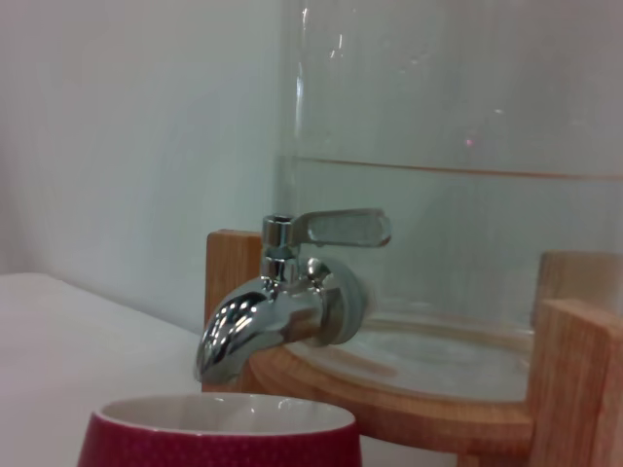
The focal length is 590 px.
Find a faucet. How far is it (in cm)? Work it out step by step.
Pixel: (312, 301)
Endpoints: (257, 278), (357, 331)
Apparent size = √((357 − 257)² + (331 − 278)²) = 113 px
Actual size ≈ 4.1 cm
Depth = focal length × actual size / apparent size = 590 × 4.1 / 113 = 21.4 cm
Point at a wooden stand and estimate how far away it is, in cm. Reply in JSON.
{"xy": [568, 423], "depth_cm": 18.7}
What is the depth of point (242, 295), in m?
0.203
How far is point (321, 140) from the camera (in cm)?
21.6
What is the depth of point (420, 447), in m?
0.204
